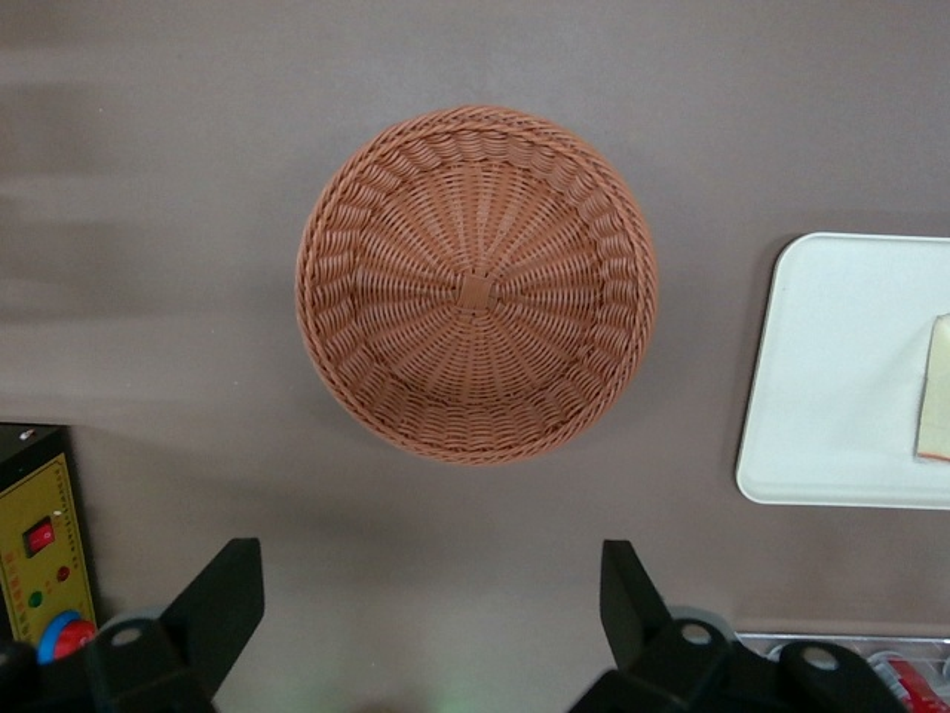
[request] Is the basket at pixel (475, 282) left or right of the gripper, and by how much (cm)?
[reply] right: 1.1 cm
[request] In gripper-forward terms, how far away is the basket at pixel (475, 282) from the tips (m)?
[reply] about 0.354 m
